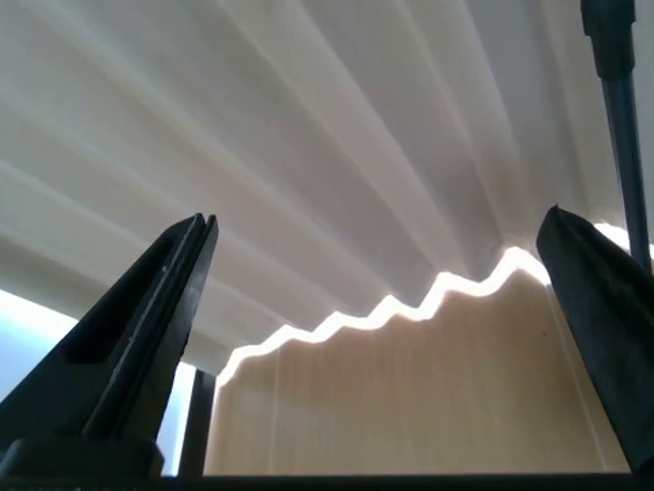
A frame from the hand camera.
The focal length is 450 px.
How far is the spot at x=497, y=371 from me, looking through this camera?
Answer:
It's 96.9 cm away.
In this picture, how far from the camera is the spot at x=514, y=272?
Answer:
Approximately 103.9 cm.
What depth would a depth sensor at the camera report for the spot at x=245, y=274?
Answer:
Roughly 98.3 cm.
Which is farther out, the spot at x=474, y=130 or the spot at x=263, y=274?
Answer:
Farther: the spot at x=263, y=274
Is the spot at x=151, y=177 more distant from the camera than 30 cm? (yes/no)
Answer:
Yes
